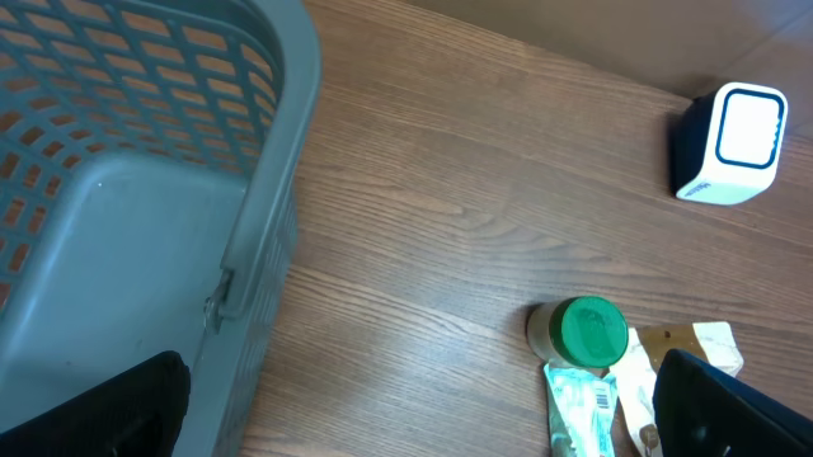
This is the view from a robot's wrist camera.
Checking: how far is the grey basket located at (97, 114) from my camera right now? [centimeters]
I'd estimate 36.5 centimeters.
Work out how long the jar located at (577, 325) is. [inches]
around 3.8 inches
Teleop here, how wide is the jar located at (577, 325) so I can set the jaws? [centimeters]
It measures about 6.1 centimeters.
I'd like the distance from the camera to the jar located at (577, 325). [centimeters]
The jar located at (577, 325) sits about 37.6 centimeters away.
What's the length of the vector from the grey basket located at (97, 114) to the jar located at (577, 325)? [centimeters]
Close to 47.3 centimeters.
